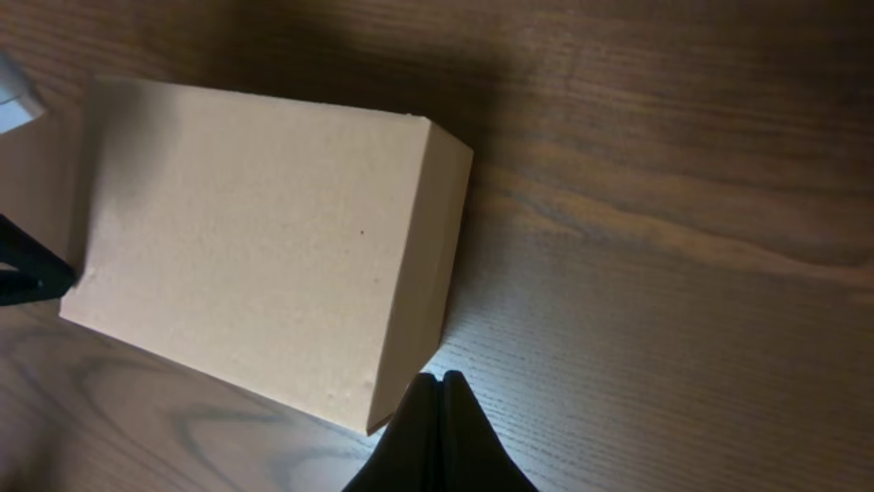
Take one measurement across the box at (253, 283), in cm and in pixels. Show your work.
Real size ~ 13.6 cm
Endpoints: (237, 384), (284, 99)
Apparent size = sqrt((284 - 237)**2 + (384 - 99)**2) = 289 px
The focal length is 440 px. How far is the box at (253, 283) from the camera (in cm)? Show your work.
Depth = focal length * real size / apparent size = 440 * 13.6 / 289 = 20.7 cm
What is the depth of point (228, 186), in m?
0.210
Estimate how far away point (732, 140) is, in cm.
24.2
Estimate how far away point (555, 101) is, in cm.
26.6
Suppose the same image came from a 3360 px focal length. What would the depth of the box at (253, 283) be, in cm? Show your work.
Depth = focal length * real size / apparent size = 3360 * 13.6 / 289 = 158.1 cm
